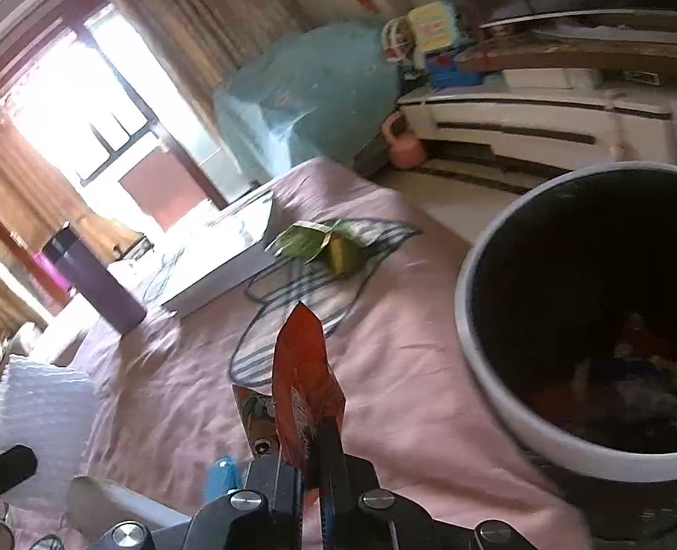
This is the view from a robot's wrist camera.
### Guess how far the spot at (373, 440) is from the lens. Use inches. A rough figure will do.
7in

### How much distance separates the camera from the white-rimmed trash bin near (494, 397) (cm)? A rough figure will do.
15cm

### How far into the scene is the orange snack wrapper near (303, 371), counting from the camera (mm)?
120mm

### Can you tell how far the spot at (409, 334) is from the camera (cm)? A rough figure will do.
22cm

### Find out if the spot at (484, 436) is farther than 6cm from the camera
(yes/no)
yes

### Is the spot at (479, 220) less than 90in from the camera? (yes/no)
yes

